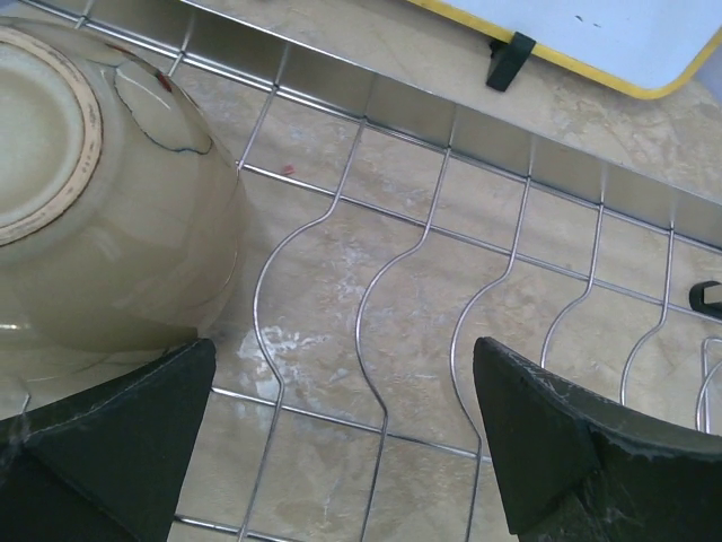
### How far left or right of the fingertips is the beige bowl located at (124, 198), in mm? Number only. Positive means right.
-47

